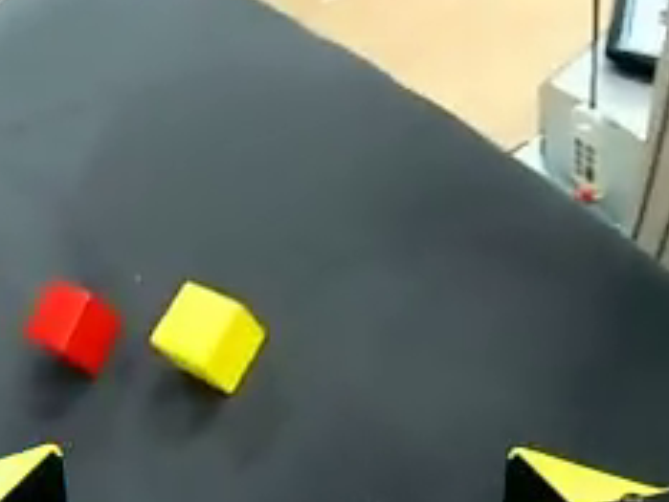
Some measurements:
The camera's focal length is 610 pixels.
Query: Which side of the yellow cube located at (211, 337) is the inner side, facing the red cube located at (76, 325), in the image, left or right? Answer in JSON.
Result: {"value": "left"}
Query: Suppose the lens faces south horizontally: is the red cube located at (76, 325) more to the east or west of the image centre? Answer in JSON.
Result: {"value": "east"}
